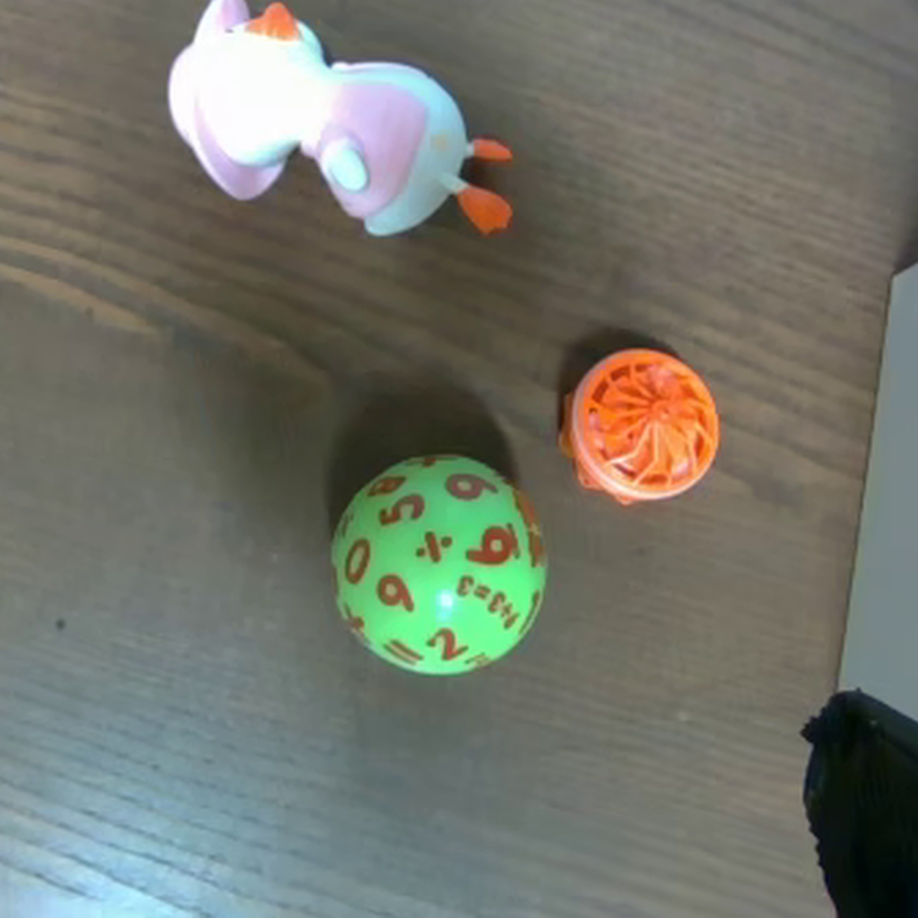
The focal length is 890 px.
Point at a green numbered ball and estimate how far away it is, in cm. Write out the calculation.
Position in the image: (439, 557)
Opposite edges: (425, 460), (454, 672)
Apparent span = √((454 − 425)² + (672 − 460)²) = 214 px
True span ≈ 6.1 cm
Distance from the camera = focal length × true span ÷ apparent span = 890 × 6.1 ÷ 214 = 25.4 cm
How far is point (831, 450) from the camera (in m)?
0.336
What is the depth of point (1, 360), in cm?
30.9
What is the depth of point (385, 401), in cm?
32.1
